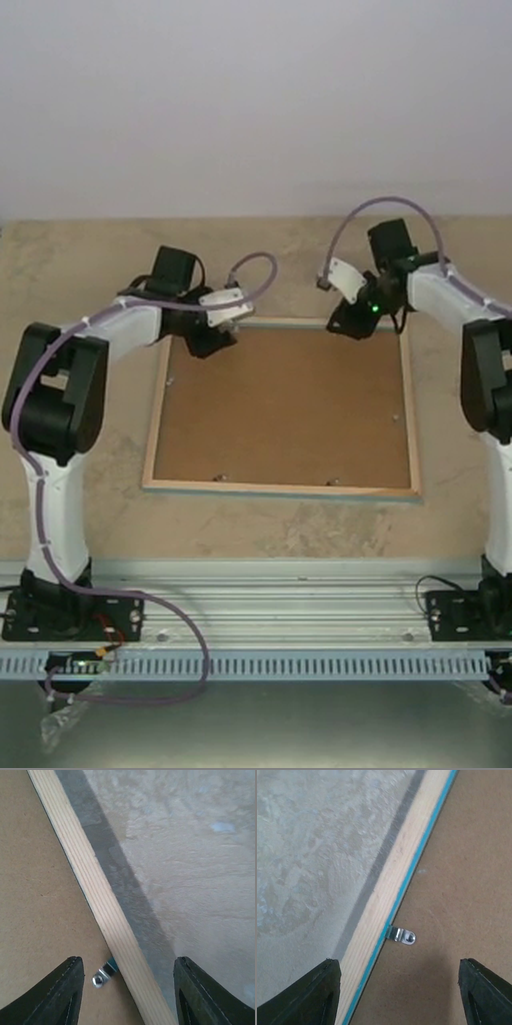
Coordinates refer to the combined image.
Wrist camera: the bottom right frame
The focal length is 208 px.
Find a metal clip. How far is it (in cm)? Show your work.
Location: (403, 936)
Edges: (386, 931), (415, 939)
Size in the image = sqrt((415 - 386)^2 + (939 - 931)^2) = 30 px
True size ≈ 1.8 cm
Depth = focal length * true size / size in the image = 208 * 1.8 / 30 = 12.5 cm
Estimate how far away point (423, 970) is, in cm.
11.8
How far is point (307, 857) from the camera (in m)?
0.161
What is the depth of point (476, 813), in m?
0.132
